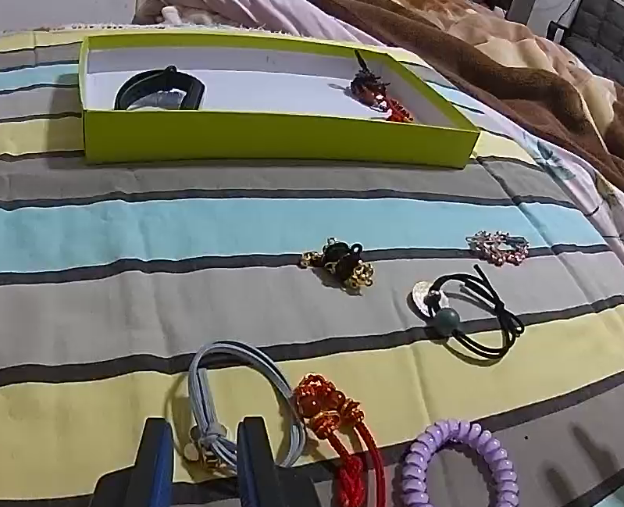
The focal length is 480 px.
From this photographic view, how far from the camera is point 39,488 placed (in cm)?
12.0

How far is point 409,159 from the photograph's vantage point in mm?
337

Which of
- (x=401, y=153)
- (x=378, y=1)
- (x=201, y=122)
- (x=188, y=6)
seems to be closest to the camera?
(x=201, y=122)

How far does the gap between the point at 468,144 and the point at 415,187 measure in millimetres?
71

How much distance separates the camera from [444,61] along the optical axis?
0.756 m

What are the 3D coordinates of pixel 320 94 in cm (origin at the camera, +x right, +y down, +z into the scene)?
(1.1, -13.4, 39.3)

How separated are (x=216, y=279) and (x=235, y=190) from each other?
0.070 metres

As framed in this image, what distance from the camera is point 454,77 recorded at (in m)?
0.730

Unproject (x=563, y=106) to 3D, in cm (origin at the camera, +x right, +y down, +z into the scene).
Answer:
(45.2, -26.2, 73.6)

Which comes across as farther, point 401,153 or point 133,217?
point 401,153

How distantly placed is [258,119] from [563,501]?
0.823 feet

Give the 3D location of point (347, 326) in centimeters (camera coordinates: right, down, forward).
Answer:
(1.6, 3.2, 21.1)

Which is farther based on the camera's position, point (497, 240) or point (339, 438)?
point (497, 240)

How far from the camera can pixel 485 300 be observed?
25.3cm

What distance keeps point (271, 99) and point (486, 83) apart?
53.9 cm

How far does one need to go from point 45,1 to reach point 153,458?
1.395 m

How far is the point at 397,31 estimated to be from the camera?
742mm

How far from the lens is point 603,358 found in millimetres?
251

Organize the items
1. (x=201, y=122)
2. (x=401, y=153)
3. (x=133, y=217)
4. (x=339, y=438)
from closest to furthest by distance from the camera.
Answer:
(x=339, y=438) → (x=133, y=217) → (x=201, y=122) → (x=401, y=153)

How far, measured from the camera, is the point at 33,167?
23.4cm

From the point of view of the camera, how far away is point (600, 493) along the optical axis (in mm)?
178

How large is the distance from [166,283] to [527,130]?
2.067ft

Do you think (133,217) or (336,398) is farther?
(133,217)
